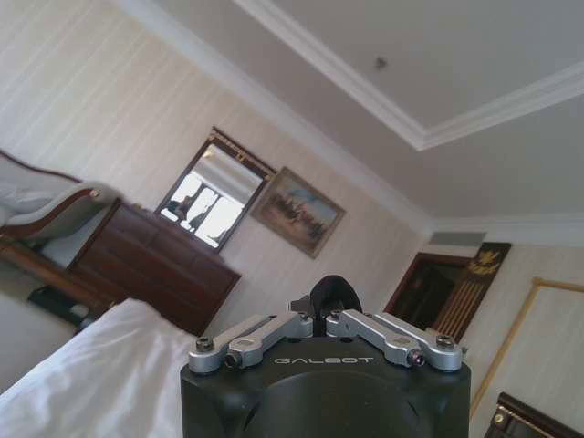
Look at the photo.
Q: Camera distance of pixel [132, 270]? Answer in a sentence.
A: Along the camera's viewing axis, pixel [132, 270] is 2.74 m out.
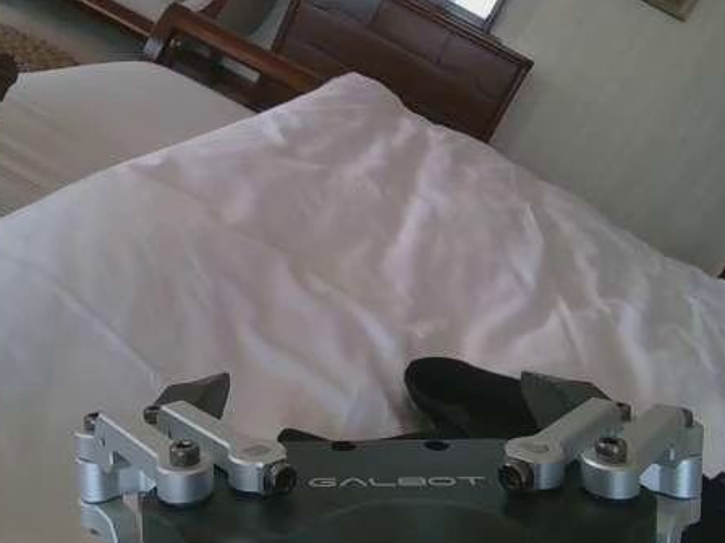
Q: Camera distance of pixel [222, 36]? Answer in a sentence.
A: Along the camera's viewing axis, pixel [222, 36] is 1.59 m out.
